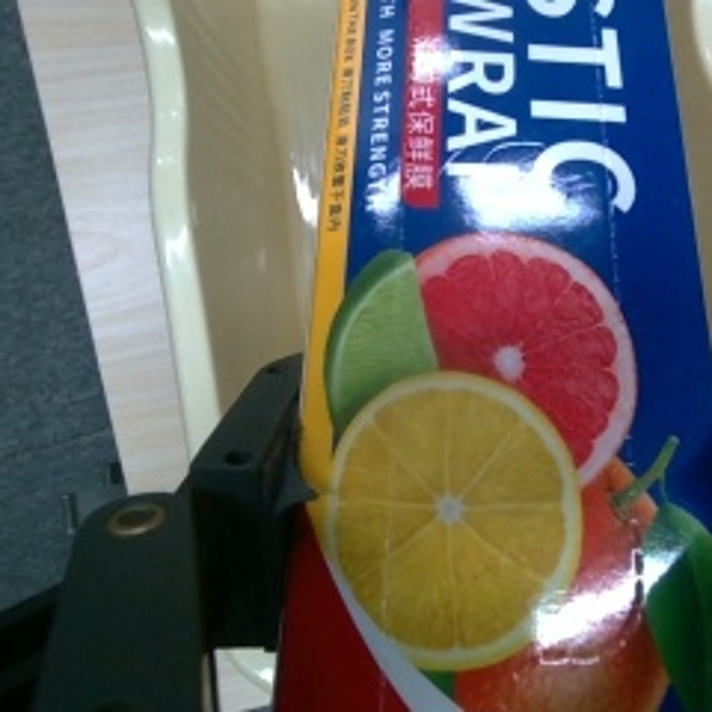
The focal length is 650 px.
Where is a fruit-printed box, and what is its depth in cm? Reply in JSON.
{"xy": [511, 571], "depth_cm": 7.5}
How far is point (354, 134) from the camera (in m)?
0.093
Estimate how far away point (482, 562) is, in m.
0.075
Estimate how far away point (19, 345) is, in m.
0.918
